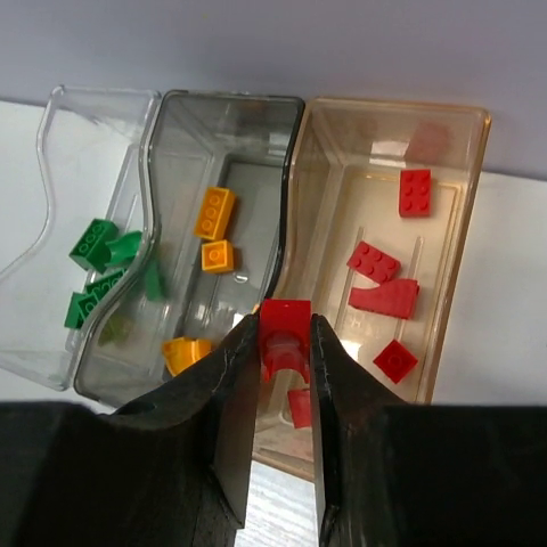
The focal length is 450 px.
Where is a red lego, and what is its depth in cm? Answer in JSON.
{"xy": [368, 261], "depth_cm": 23.7}
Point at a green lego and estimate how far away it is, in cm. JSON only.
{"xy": [90, 253], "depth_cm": 28.4}
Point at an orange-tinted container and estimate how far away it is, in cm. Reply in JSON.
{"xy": [353, 148], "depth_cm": 24.2}
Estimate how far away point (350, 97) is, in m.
0.21
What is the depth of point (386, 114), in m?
0.20
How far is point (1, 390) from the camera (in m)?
0.31
